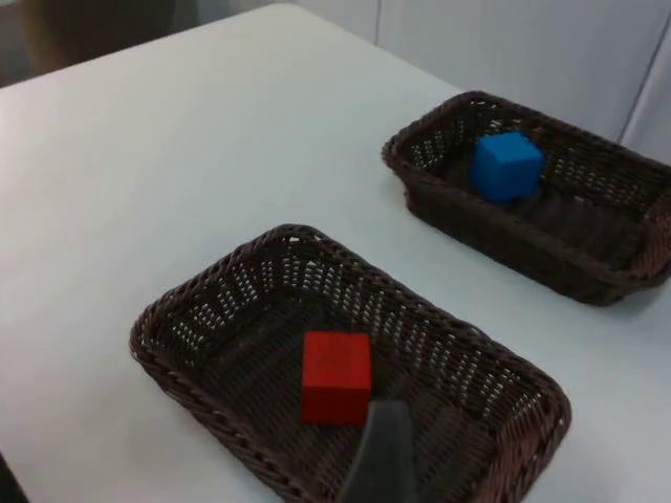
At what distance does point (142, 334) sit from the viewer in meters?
0.479

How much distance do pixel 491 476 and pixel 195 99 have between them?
2.023 feet

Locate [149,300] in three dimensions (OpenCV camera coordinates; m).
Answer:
(-0.168, 0.028, 0.583)

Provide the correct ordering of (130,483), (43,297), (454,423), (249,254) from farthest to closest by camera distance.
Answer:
(43,297) → (249,254) → (454,423) → (130,483)

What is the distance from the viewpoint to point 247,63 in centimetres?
92.0

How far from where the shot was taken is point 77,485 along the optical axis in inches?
17.85

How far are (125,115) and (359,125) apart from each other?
0.293m

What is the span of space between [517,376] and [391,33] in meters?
0.637

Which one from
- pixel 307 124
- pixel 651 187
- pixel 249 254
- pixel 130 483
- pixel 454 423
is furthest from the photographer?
pixel 307 124

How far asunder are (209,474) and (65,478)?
10.0 centimetres

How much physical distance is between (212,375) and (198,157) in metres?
0.323

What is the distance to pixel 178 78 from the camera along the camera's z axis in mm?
881

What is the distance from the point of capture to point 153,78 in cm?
87.8

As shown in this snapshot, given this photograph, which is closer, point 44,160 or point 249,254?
point 249,254

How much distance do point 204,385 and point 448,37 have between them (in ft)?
1.959

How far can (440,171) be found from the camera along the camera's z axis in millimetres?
716

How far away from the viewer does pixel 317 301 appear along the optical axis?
570 millimetres

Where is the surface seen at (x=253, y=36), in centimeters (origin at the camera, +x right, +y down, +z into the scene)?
(-12.4, -35.8, 98.5)

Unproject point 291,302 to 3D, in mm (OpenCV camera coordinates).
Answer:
(-38, 30, 573)

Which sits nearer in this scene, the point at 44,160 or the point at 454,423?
the point at 454,423

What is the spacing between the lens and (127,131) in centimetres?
78.0

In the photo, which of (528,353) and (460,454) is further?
(528,353)

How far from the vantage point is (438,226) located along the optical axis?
0.666 meters
